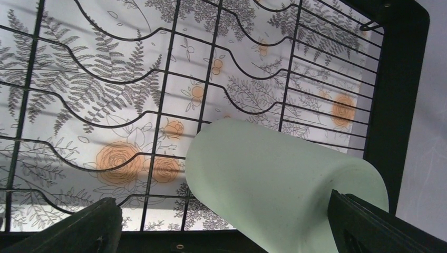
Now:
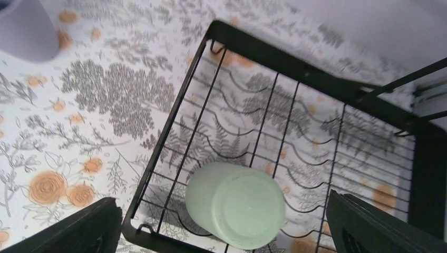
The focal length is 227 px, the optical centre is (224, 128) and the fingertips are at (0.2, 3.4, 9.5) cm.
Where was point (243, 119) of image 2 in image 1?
[145, 12]
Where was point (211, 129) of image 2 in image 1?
[84, 35]
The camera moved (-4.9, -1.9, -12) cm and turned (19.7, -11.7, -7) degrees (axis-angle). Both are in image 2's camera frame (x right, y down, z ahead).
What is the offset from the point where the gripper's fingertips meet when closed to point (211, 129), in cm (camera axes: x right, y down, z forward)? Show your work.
Match in image 1: (84, 35)
Lens distortion: small
Corrected for the turn = (84, 35) rotated by (-19.7, 11.7, 7) degrees = (155, 111)
Disparity in x = 155 - 211 = -56 px
Pixels from centre = 155 - 224 = -69 px
Depth = (focal length * move right - pixels from centre * move ahead) / disparity = (227 * (-4.9) - (-69) * (-12)) / (-56) = (-1112.3 - 828) / (-56) = -1940.3 / (-56) = 34.6 cm
Right of the camera = (x - centre x) * depth / focal length = (211 - 224) * 34.6 / 227 = -2.0 cm
Down from the camera = (y - centre y) * depth / focal length = (129 - 128) * 34.6 / 227 = 0.2 cm
From the fingertips = (right, down, depth) - fingertips = (-2.0, 0.2, 34.6) - (0.2, 3.4, 9.5) = (-2.2, -3.2, 25.1) cm
Between the fingers? no
